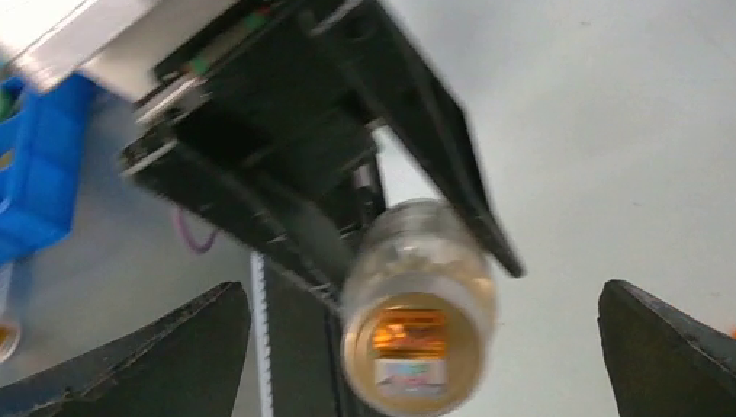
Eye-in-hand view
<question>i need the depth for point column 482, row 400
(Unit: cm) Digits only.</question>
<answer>44.5</answer>
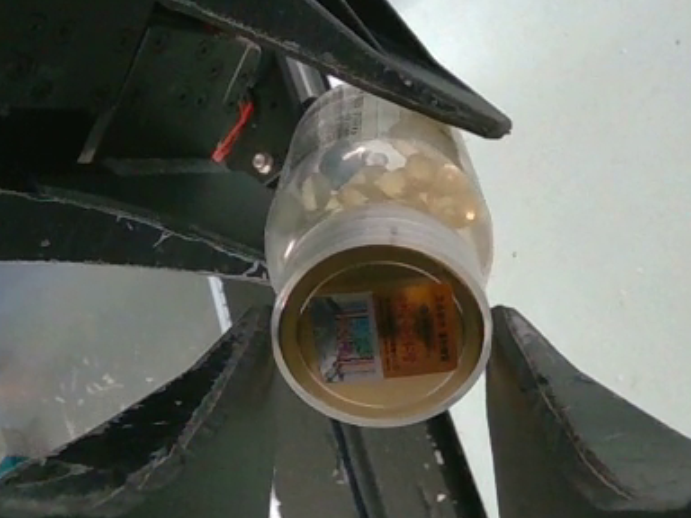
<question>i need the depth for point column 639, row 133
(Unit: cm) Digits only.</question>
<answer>37.9</answer>
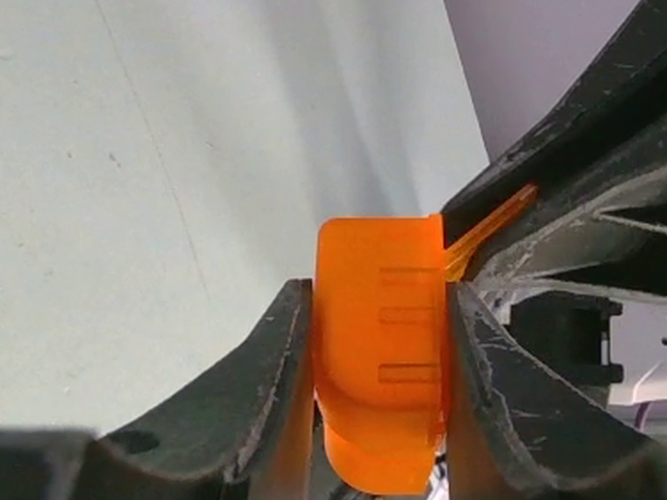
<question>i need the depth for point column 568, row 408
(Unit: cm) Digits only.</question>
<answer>8.3</answer>
